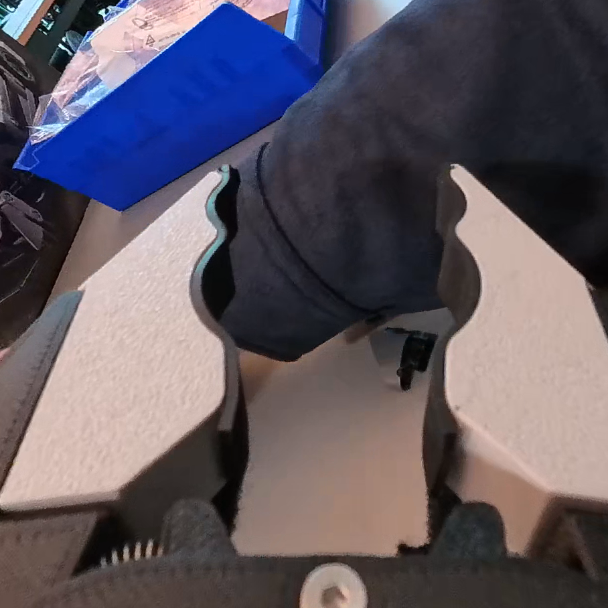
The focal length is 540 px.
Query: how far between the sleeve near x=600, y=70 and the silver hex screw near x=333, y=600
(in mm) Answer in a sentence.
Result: The distance of the sleeve near x=600, y=70 from the silver hex screw near x=333, y=600 is about 150 mm.
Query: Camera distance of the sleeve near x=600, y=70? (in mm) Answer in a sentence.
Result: The sleeve near x=600, y=70 sits 140 mm from the camera.
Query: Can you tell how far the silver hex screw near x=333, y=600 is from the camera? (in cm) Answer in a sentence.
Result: The silver hex screw near x=333, y=600 lies at roughly 6 cm from the camera.
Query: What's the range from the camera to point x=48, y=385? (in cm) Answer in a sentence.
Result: Point x=48, y=385 appears at a camera distance of 8 cm.
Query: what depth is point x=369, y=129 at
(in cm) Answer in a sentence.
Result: Looking through the camera, point x=369, y=129 is about 18 cm away.
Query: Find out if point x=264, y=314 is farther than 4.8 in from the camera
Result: yep
